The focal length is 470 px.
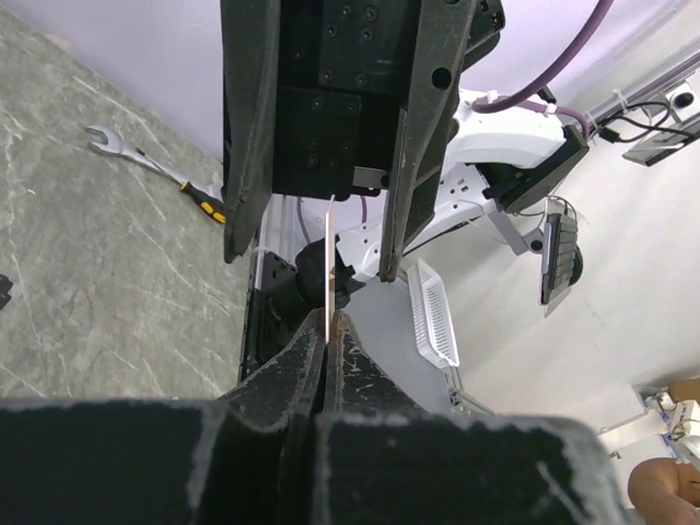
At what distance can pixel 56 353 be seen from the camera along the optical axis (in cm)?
42.4

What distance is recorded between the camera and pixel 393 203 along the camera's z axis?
16.1 centimetres

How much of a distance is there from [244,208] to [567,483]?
141 mm

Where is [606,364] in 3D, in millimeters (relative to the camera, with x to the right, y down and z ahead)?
(1103, 439, 2008)

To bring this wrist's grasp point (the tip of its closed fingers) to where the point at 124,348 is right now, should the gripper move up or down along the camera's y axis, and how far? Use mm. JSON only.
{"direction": "down", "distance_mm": 69}

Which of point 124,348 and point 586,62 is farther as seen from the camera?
point 586,62

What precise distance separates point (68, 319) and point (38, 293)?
0.035 metres

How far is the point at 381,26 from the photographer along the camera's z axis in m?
0.193

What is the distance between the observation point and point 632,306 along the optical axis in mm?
1654

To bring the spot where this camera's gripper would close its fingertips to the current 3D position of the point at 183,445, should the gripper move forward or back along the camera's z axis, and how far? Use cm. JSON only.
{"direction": "back", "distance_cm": 11.7}

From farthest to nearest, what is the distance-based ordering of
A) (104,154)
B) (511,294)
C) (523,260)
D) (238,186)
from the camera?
1. (511,294)
2. (523,260)
3. (104,154)
4. (238,186)

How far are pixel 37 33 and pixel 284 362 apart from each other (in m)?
0.728

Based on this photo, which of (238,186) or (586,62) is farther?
(586,62)

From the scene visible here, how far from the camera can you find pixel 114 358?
46.4 cm

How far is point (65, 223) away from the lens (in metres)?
0.501

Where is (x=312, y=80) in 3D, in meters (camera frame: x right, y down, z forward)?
(-0.016, -0.080, 0.207)

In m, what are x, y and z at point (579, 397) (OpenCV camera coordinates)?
(1.103, 0.650, 2.248)

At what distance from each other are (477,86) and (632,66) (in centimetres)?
26.3

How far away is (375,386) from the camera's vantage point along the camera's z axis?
3.38 inches

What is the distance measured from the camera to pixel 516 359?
6.126ft

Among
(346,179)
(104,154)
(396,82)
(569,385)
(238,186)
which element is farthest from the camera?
(569,385)

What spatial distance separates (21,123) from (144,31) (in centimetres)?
24.1

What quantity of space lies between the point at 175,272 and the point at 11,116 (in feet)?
0.802

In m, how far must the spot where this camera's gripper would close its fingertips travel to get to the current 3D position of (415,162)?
0.062

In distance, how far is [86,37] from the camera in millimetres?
672

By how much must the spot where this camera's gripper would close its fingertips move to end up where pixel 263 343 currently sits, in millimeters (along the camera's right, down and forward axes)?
(-109, 89, 472)
